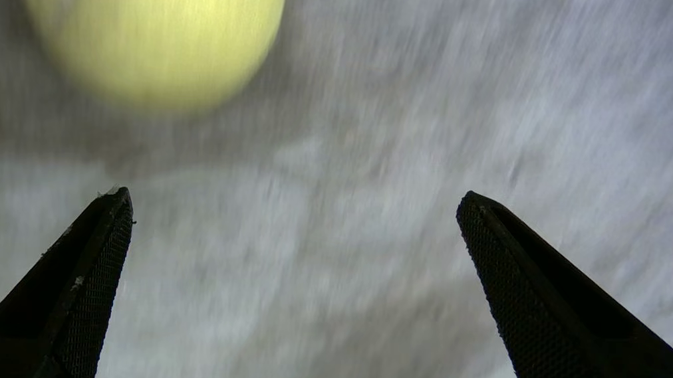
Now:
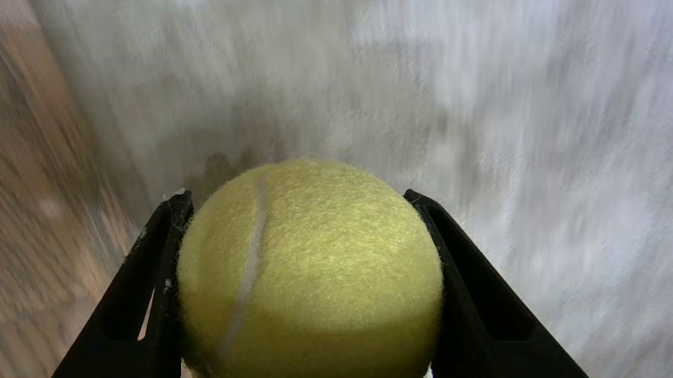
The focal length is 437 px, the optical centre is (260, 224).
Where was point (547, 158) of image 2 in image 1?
[363, 110]
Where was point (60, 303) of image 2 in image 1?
out of view
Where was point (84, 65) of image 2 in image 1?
out of view
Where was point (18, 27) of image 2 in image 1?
out of view
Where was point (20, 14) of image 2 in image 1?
out of view
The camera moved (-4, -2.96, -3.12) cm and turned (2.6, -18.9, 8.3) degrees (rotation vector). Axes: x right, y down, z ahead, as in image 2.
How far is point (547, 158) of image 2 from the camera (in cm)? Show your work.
Match in image 1: (363, 110)
Lens distortion: small
Without the rotation = (363, 110) rotated by (-2.6, 18.9, -8.3) degrees = (512, 90)
Disparity in y = 90 - 158 = -68 px
Pixels from centre = 90 - 224 = -134 px
Depth = (focal length * move down - pixels from centre * move ahead) / disparity = (437 * (-2.96) - (-134) * (-3.12)) / (-68) = (-1293.52 - 418.08) / (-68) = -1711.6 / (-68) = 25.2 cm
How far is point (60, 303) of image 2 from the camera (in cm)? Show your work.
Match in image 1: out of view, so can't triangulate
Depth by eye: about 22.2 cm
